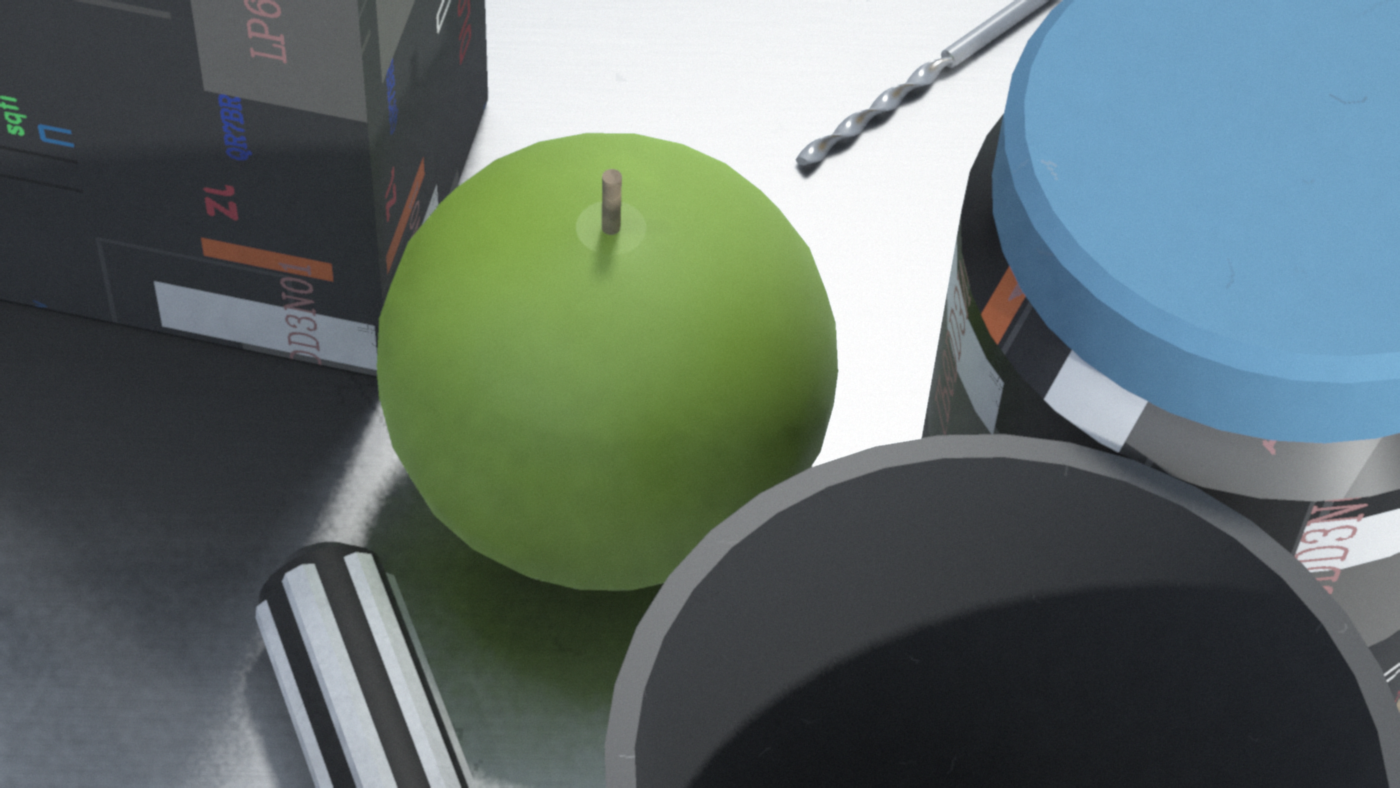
Of point 542,761 and point 819,27, the camera is closer to point 542,761.
Of point 784,637 and point 565,742, the camera is closer to point 784,637.
Point 369,403 lies at roughly 16.7in from the camera.
